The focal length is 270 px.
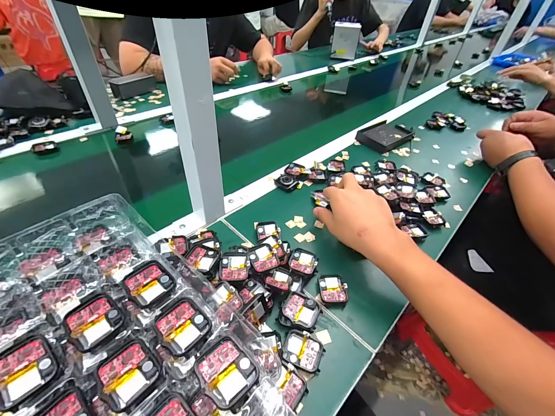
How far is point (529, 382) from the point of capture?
0.251m

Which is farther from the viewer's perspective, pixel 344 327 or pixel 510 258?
pixel 510 258

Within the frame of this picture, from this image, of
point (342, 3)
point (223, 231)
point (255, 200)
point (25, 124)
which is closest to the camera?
point (223, 231)

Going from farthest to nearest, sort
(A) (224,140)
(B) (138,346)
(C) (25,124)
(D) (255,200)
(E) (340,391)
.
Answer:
(A) (224,140) → (C) (25,124) → (D) (255,200) → (E) (340,391) → (B) (138,346)

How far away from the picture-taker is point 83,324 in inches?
8.69

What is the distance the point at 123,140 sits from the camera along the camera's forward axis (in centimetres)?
63.0

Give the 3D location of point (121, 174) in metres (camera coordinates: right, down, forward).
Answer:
(-0.447, -0.097, 0.762)

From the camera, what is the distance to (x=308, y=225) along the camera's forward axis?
460 millimetres

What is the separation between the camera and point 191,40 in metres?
0.278

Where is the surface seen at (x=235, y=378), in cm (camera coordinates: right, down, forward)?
(-3.2, 12.8, 19.9)

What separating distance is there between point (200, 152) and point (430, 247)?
1.311ft

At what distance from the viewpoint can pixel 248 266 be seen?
1.123 feet

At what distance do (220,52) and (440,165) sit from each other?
978mm

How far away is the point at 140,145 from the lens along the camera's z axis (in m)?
0.742

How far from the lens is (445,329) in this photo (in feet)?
0.983

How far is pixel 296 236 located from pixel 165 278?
23.1cm

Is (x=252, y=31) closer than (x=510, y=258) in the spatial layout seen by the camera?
No

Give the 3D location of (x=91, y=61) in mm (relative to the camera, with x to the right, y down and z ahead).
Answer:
(-405, -319, 577)

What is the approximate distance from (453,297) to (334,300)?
0.442 feet

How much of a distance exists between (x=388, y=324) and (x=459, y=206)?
12.55 inches

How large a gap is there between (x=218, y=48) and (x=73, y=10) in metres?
0.683

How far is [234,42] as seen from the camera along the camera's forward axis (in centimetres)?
114.4

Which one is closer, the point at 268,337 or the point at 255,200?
the point at 268,337
